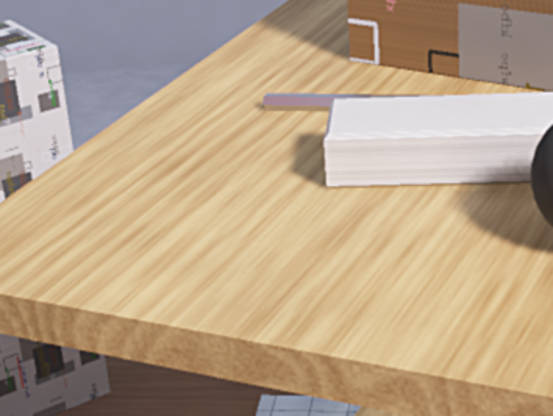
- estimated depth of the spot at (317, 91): 50.3 cm
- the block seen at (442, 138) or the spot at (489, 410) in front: The spot at (489, 410)
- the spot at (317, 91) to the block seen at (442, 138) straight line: 9.7 cm
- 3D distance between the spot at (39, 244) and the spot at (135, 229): 2.8 cm
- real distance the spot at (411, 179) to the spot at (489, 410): 11.2 cm
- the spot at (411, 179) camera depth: 42.2 cm
